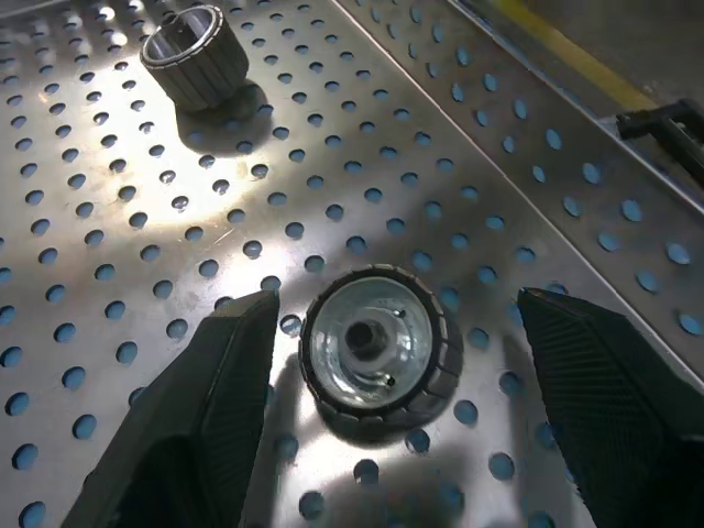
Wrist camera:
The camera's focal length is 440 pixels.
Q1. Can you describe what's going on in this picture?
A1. Two dark gripper fingers reach in from the bottom, on either side of a round part with a ridged black rim and a shiny hub. It rests on a perforated sheet, and a similar part lies farther back at the upper left. Bright light glares off the surface.

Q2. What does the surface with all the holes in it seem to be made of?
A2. It seems to be made of shiny metal.

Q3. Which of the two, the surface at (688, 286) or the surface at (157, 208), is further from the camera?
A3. The surface at (157, 208).

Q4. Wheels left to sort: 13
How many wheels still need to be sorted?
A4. There are 13 wheels left to sort.

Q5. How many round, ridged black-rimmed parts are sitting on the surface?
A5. Two.

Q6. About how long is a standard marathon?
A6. About 42 kilometres.

